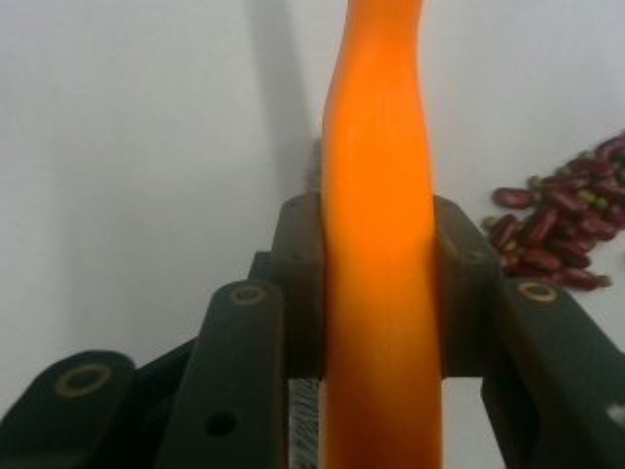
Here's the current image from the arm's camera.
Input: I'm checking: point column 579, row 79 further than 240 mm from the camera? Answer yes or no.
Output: no
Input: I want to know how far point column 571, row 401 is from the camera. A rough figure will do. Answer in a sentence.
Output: It's roughly 49 mm from the lens.
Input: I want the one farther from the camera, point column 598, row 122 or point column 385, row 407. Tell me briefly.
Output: point column 598, row 122
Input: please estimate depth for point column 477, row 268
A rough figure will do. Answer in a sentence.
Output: It's 75 mm away.
